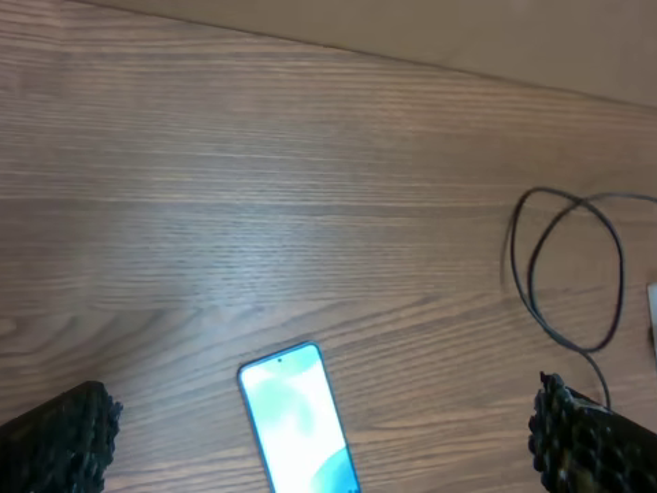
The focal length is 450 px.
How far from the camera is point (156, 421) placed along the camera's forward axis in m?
0.35

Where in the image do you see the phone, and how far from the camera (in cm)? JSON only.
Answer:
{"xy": [297, 432], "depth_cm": 38.7}

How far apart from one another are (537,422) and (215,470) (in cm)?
33.7

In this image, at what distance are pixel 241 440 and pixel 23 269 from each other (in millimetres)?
218

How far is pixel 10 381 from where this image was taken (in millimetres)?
318

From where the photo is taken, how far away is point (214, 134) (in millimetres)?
396

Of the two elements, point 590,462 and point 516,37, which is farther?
point 516,37

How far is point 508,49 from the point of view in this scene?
0.48 metres

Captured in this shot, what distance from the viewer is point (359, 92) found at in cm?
46.0

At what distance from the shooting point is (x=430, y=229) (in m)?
0.48

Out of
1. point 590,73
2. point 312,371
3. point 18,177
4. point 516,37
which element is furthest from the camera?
point 590,73

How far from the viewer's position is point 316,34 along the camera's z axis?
16.86 inches

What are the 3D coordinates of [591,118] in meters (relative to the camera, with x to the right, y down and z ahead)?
(0.359, -0.175, 0.602)

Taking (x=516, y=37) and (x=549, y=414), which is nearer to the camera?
(x=549, y=414)

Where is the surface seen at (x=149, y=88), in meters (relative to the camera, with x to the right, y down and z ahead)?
(-0.153, -0.135, 0.378)

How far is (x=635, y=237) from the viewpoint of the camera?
0.61 meters

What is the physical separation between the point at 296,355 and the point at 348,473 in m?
0.12

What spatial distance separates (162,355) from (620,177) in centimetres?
62.4
